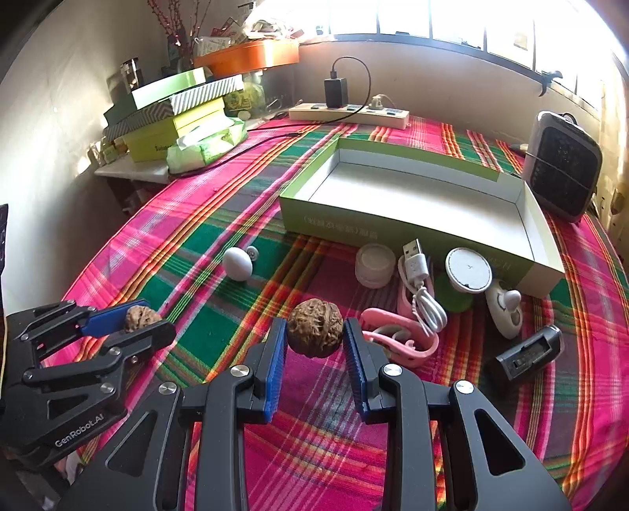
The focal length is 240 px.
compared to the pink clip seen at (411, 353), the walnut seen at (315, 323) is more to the left in this shot.
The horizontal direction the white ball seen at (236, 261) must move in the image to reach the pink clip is right.
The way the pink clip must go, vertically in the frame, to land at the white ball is up.
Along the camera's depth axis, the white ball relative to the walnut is farther.
